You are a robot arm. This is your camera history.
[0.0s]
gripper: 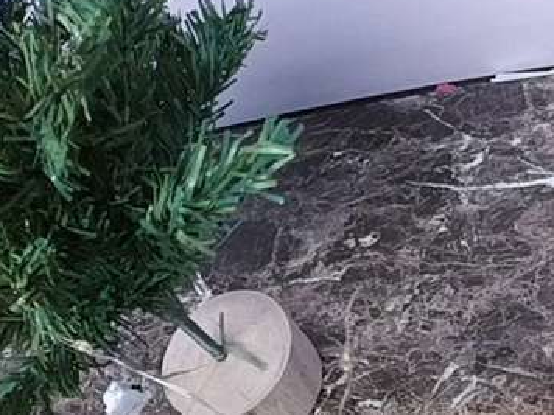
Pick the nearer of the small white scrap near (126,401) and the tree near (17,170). the tree
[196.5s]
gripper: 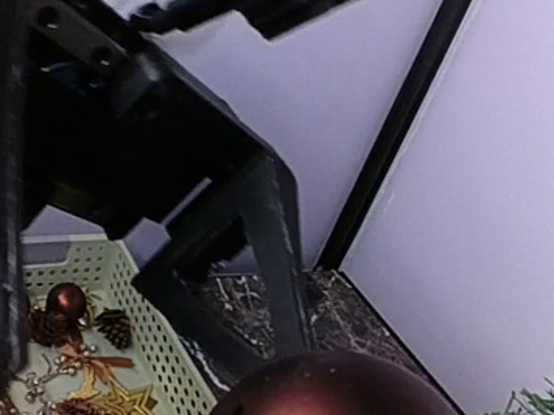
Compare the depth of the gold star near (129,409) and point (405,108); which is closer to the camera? the gold star near (129,409)
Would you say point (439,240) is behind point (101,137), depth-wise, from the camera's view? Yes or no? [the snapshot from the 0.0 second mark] yes
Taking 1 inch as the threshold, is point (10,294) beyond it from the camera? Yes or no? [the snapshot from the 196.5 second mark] yes
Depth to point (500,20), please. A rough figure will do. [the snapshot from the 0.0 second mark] 17 inches
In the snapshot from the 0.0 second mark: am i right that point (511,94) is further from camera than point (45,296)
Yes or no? yes
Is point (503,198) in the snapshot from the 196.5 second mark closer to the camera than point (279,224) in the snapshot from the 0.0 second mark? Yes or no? no
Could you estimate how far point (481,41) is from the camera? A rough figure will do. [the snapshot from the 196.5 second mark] 28 inches
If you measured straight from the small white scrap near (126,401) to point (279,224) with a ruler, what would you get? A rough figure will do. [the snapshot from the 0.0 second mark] 8 inches
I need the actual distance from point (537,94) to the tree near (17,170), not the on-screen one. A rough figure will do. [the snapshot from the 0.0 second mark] 16 inches
